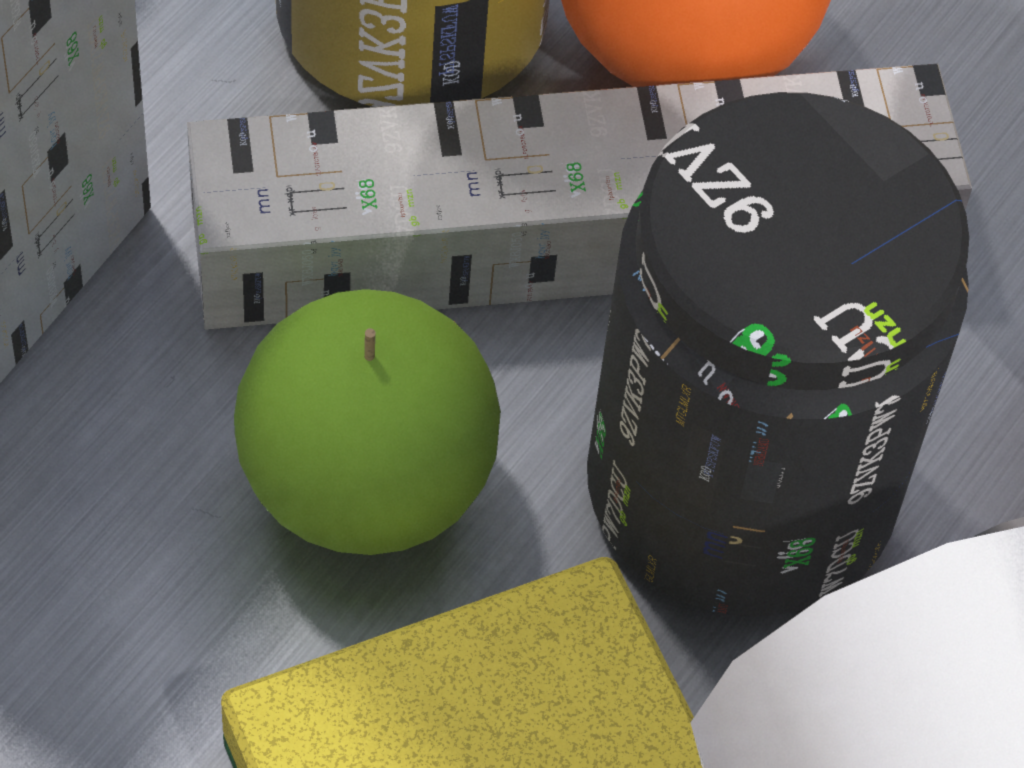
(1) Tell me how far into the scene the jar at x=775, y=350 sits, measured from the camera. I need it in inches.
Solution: 25.4 inches
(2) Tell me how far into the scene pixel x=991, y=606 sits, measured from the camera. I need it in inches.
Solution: 14.7 inches
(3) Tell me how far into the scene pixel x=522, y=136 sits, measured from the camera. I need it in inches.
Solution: 30.5 inches
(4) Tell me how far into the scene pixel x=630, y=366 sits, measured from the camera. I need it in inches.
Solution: 26.9 inches
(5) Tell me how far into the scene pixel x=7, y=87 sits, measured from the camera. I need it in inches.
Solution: 27.1 inches
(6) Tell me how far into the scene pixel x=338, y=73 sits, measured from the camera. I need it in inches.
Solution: 31.8 inches
